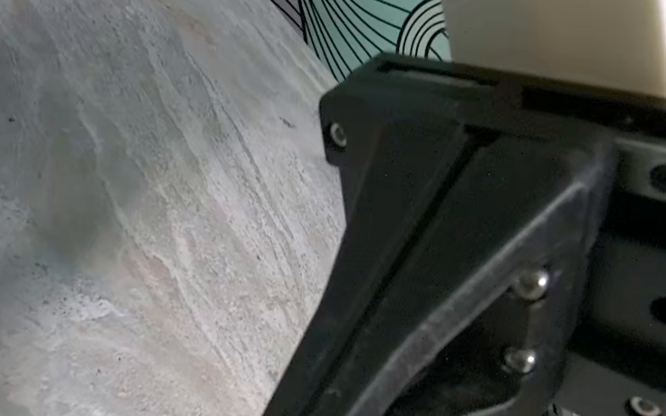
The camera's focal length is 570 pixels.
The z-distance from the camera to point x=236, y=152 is 37.3 cm.
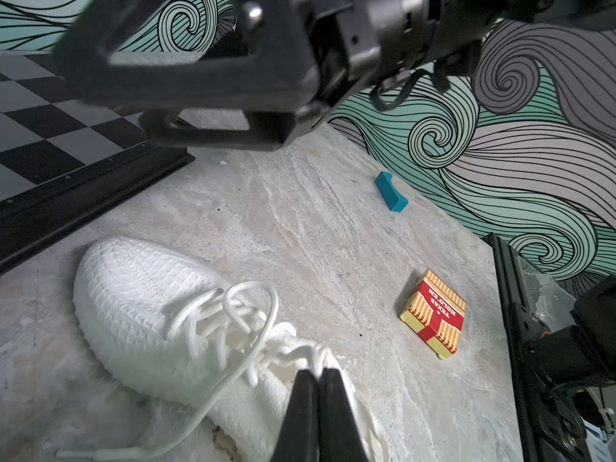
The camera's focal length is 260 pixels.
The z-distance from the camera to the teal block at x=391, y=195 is 45.9 cm.
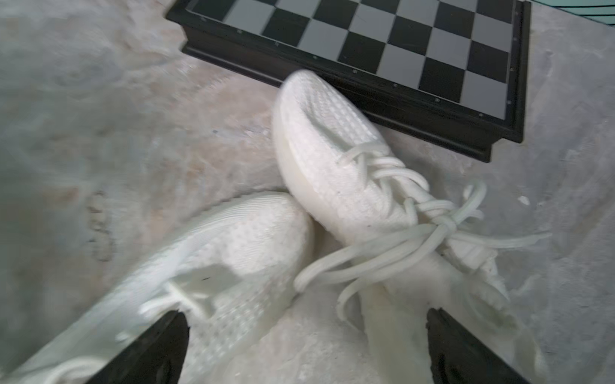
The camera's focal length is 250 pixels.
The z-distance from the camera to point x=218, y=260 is 17.2 cm.
